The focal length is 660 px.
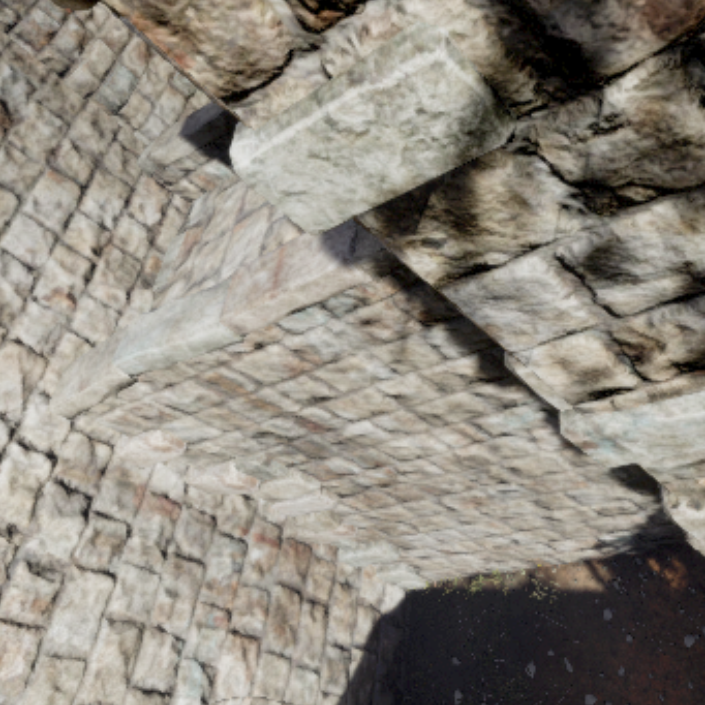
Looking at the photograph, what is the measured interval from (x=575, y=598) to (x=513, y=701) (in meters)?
1.31

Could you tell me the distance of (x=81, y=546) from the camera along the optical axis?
6.59 meters

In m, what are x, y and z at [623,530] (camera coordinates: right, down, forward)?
(2.86, 1.79, 7.24)

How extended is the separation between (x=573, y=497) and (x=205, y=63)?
613 cm

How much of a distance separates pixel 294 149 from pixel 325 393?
4.01m

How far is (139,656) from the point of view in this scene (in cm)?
681

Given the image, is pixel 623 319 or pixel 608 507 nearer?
pixel 623 319

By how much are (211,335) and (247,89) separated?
3497mm

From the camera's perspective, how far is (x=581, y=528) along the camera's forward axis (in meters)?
7.32

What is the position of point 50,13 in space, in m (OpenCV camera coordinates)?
(-3.38, -3.81, 7.03)

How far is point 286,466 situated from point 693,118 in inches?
228

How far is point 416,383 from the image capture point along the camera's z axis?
16.7ft

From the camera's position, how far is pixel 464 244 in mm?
1776

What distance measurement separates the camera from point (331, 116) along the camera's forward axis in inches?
53.8

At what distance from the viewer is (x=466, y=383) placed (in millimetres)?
5007

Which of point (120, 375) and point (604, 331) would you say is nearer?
point (604, 331)

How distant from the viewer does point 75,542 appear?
21.5ft

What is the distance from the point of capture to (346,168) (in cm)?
149

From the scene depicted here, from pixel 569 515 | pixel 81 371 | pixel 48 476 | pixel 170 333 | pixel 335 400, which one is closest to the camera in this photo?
pixel 170 333

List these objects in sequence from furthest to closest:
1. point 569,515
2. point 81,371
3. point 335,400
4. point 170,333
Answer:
point 569,515
point 81,371
point 335,400
point 170,333

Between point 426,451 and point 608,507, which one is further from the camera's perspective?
point 608,507

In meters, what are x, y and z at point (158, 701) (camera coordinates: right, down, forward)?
(-1.76, 3.11, 6.86)

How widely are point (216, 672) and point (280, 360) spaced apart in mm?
3951
